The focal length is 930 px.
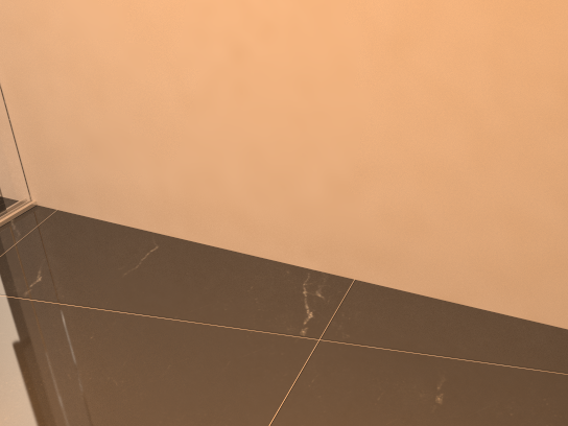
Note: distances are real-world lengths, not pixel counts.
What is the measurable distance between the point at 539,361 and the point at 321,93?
39.3 inches

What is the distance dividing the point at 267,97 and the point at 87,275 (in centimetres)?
93

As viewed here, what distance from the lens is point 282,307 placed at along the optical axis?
2934 mm

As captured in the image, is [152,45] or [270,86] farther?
[152,45]

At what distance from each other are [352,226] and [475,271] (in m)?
0.42

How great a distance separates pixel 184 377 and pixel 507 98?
1.20 metres

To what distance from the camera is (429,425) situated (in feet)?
7.80

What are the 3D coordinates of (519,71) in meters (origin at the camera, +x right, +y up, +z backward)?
(0.61, 0.37, -2.37)

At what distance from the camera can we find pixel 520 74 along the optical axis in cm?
238

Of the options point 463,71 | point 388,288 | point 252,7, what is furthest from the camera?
point 388,288

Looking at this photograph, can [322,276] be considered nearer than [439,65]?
No

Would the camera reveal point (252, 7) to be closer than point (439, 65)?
No

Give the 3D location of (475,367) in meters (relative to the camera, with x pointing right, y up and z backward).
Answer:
(0.53, -0.43, -2.56)

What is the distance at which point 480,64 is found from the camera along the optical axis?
2.43m

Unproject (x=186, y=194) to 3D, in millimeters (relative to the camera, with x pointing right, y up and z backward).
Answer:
(-343, 65, -3284)

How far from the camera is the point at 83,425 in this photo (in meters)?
2.54

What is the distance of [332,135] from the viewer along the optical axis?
2804 millimetres

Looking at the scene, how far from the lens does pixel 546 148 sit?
243 cm

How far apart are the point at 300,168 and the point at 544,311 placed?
869 millimetres

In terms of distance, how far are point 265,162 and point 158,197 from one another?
0.55 metres

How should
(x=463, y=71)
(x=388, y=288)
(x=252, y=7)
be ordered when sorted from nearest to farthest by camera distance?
(x=463, y=71) → (x=252, y=7) → (x=388, y=288)

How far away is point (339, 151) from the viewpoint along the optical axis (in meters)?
2.82

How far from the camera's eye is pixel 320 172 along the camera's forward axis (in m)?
2.90
